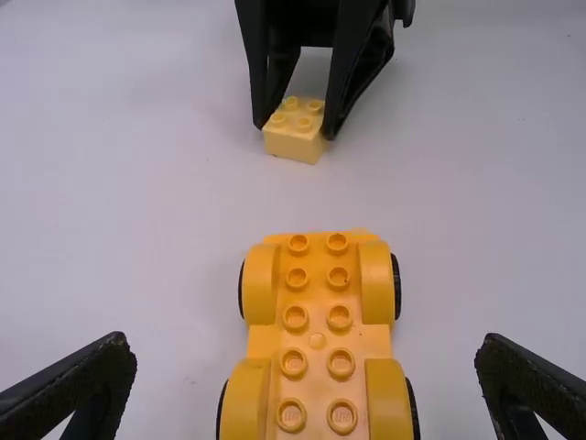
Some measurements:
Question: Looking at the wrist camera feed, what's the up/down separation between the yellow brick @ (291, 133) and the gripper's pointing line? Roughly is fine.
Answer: Offset is 3 cm up.

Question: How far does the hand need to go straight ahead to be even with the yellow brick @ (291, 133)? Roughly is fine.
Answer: It's 13 cm.

